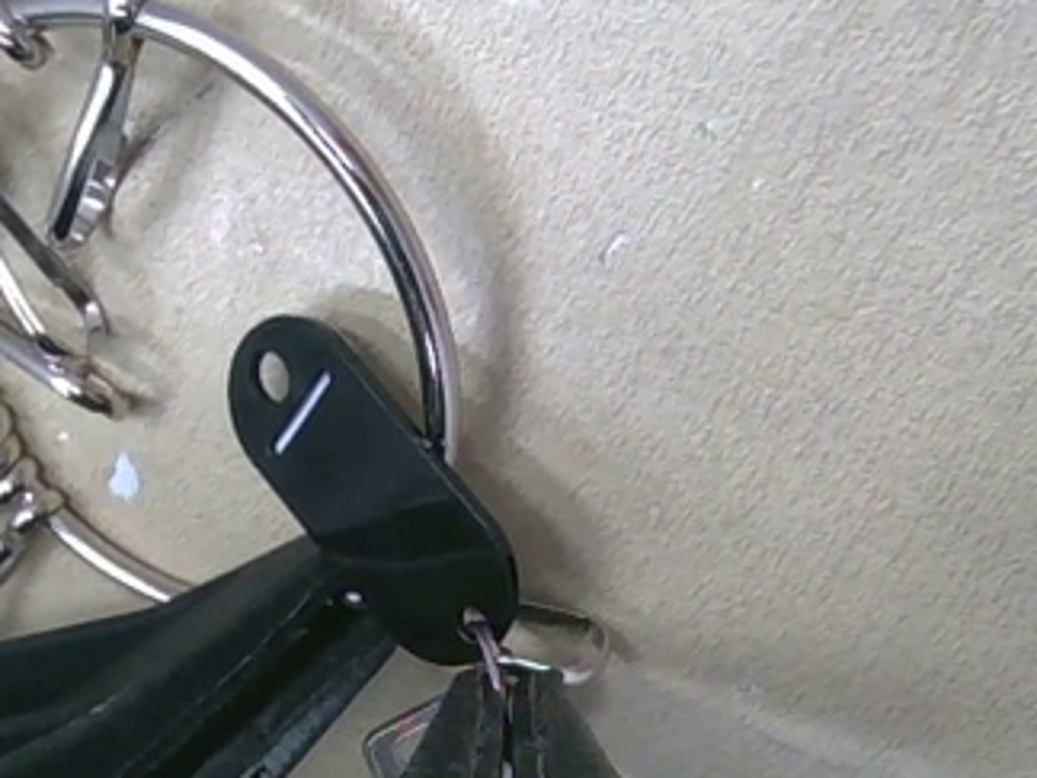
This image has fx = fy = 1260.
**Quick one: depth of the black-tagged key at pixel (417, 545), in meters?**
About 0.150 m.

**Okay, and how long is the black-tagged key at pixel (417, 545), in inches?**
About 1.7 in.

